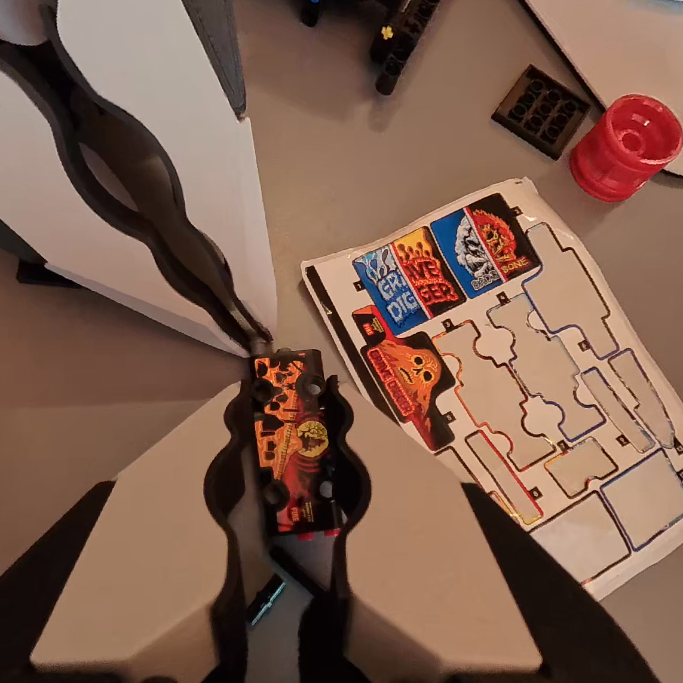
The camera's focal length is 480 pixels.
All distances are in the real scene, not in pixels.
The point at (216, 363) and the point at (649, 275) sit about seventeen centimetres from each other.
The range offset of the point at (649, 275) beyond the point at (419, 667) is fifteen centimetres.
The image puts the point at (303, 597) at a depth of fourteen centimetres.
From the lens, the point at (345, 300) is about eighteen centimetres away.
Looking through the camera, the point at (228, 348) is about fifteen centimetres away.
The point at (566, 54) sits twenty-four centimetres from the camera.
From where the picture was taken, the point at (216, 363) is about sixteen centimetres away.
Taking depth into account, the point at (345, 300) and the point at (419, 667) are thirteen centimetres apart.
